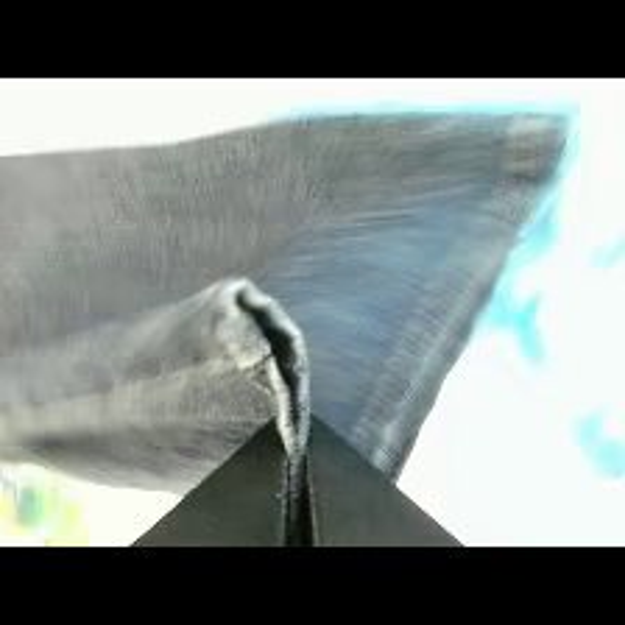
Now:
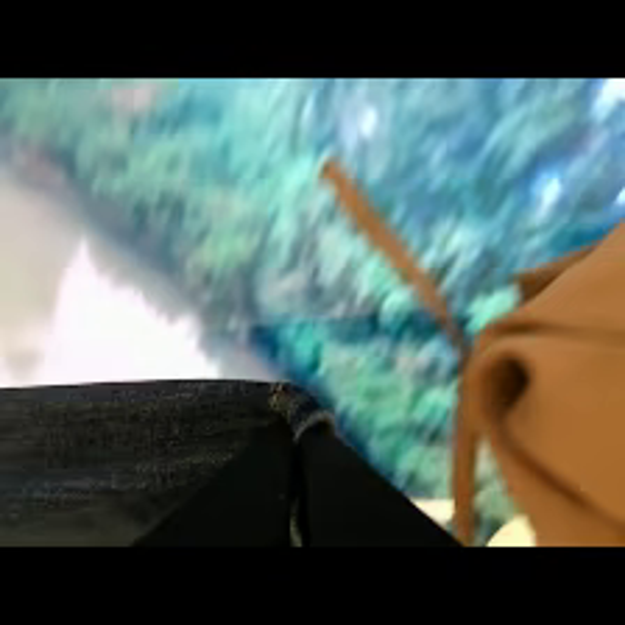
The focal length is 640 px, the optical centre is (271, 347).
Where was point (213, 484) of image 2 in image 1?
on the gripper
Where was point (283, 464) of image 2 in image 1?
on the gripper
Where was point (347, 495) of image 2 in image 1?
on the gripper
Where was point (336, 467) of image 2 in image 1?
on the gripper
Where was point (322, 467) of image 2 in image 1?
on the gripper
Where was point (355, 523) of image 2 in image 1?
on the gripper
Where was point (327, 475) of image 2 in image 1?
on the gripper
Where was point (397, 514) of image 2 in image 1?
on the gripper
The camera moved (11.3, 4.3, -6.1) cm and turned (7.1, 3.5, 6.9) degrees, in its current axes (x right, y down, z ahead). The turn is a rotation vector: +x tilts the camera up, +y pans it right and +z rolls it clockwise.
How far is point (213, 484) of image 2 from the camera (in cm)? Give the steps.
In image 1: it moves with the camera, so can't triangulate
Depth by eye ~ 12.1 cm
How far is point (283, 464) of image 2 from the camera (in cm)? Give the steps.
In image 1: it moves with the camera, so can't triangulate
Depth by eye ~ 13.2 cm
